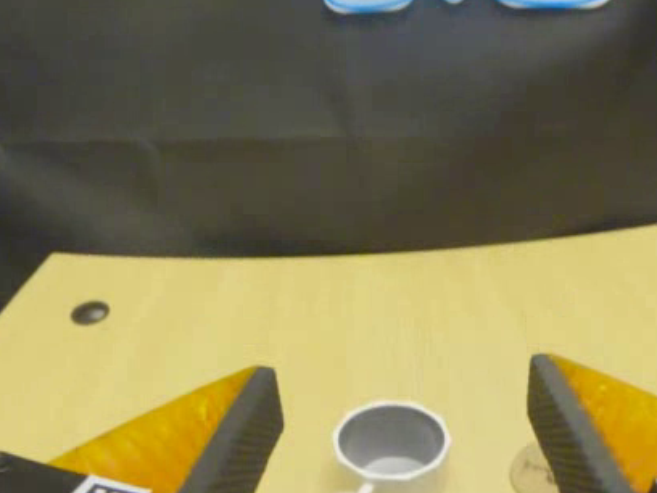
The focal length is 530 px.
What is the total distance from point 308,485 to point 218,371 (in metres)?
0.18

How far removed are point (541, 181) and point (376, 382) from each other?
1.333 ft

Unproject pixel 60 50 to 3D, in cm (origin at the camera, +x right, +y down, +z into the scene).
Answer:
(-40.5, -29.3, 63.1)

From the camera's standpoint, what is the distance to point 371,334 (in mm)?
569

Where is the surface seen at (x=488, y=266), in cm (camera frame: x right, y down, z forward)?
(20.9, 3.5, 65.9)

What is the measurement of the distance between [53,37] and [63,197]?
0.947 feet

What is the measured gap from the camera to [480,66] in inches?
23.56

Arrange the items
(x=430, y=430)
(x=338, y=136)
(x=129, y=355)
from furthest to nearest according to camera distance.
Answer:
(x=338, y=136) > (x=129, y=355) > (x=430, y=430)

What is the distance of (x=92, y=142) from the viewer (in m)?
0.71

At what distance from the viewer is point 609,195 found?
68.5cm

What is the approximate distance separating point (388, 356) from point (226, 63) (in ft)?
1.50

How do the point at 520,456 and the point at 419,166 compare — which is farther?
the point at 419,166

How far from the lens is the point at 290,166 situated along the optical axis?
70.2cm

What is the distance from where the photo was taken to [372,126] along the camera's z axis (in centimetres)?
65.9

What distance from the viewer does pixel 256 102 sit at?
2.144 feet

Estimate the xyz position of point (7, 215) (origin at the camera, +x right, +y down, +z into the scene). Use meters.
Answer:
(-0.580, -0.027, 0.802)

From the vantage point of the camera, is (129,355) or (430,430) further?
(129,355)

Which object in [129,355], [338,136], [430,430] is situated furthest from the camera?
[338,136]

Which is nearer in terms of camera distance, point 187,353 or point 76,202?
point 187,353

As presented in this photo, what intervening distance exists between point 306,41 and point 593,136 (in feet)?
1.39

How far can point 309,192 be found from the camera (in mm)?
721

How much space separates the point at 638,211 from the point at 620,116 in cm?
18.6

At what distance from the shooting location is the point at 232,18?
0.59 metres
